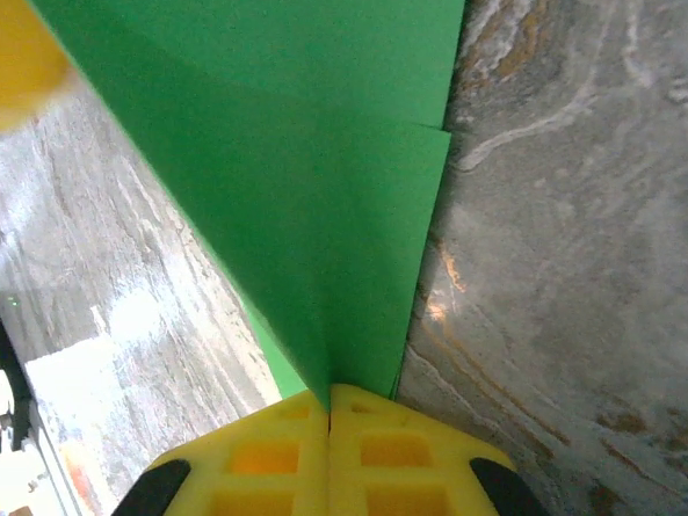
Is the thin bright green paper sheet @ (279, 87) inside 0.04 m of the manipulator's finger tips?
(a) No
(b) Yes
a
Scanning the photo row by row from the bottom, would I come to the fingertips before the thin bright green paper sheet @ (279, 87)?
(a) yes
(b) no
a
